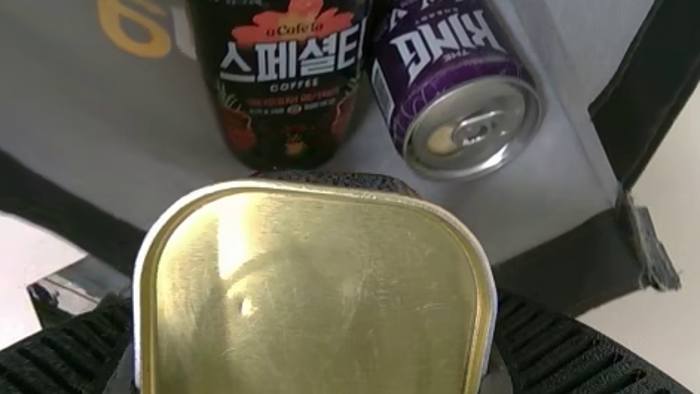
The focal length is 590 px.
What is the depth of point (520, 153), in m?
0.24
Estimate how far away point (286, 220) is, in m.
0.09
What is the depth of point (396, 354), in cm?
9.6
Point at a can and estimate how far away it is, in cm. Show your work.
Location: (454, 79)
Edge pixels: (372, 80), (489, 9)
Size in the image = sqrt((489 - 372)**2 + (80 - 9)**2) = 137 px
Real size ~ 5.1 cm
Distance from the camera = focal length * real size / size in the image = 590 * 5.1 / 137 = 22.0 cm
